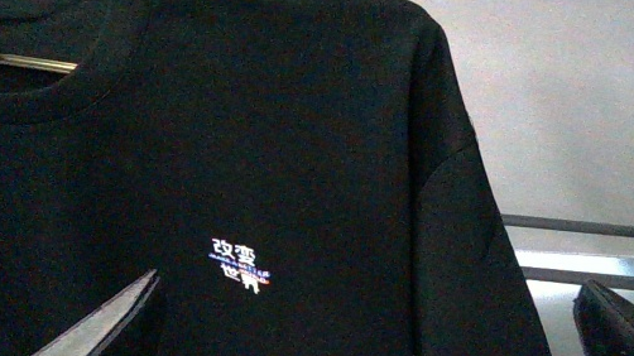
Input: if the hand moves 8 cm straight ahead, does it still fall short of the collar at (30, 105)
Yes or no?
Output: yes
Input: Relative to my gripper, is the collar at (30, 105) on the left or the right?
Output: left
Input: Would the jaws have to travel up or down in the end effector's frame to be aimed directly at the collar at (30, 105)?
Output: down
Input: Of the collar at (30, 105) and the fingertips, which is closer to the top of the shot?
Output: the collar at (30, 105)
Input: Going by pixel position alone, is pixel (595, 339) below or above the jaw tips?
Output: below
